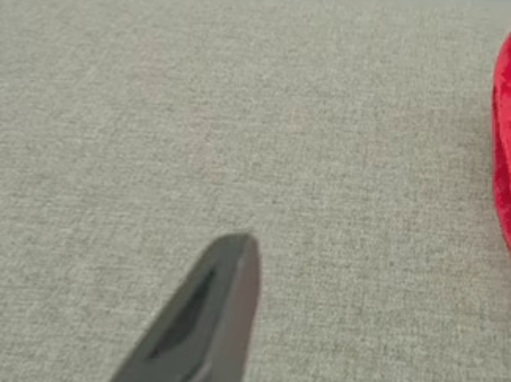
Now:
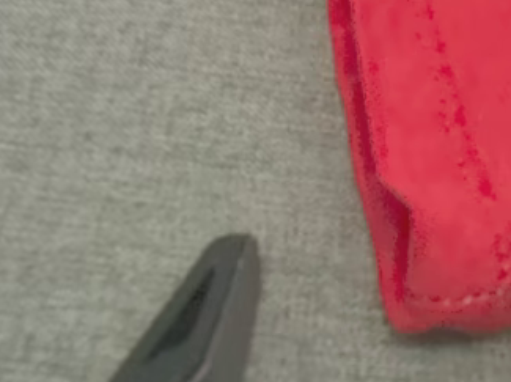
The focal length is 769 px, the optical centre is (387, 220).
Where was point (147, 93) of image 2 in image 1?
[413, 245]
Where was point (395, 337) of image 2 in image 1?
out of view
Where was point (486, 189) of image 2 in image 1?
out of view
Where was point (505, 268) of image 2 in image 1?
out of view
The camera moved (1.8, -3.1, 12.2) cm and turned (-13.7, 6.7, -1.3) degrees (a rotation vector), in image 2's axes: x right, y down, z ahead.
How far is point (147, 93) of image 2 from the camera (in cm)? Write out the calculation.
Same point in image 1: (413, 245)
Lens distortion: small
With the camera's turn undone = (413, 245) rotated by (13.7, -6.7, 1.3) degrees = (324, 58)
Disparity in x = 324 - 147 = 177 px
Pixels from centre = 324 - 387 = -63 px
Depth = (focal length * move right - pixels from centre * move ahead) / disparity = (769 * 1.8 - (-63) * 12.2) / 177 = (1384.2 - (-768.6)) / 177 = 2152.8 / 177 = 12.2 cm
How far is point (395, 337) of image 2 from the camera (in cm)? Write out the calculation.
Same point in image 1: out of view, so can't triangulate
Depth ~ 10.2 cm
